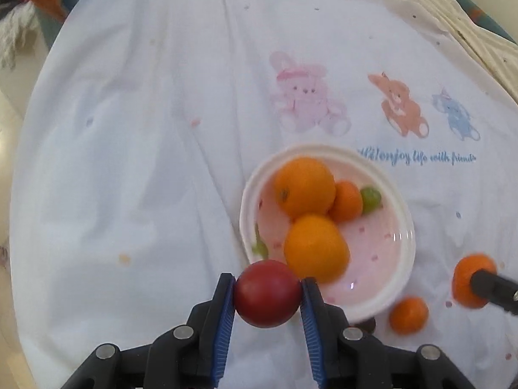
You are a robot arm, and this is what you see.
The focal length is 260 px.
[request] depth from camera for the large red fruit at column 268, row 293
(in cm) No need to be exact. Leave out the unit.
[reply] 10
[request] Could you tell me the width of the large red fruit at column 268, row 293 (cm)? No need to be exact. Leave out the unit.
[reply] 3
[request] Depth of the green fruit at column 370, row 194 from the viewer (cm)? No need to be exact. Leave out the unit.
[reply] 28
